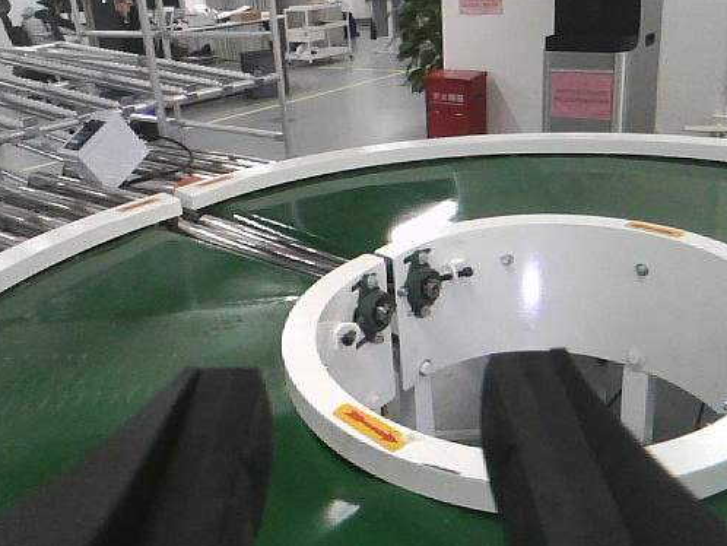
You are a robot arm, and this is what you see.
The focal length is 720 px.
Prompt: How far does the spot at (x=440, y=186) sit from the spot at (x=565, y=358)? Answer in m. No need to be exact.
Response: 1.34 m.

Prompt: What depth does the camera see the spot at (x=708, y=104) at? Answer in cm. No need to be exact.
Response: 337 cm.

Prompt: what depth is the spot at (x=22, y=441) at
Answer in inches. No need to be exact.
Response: 30 in.

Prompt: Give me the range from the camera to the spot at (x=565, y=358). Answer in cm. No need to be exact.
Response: 12 cm.

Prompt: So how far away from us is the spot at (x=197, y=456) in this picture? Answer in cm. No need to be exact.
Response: 10 cm.

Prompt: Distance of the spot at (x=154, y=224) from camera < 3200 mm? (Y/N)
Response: Y.

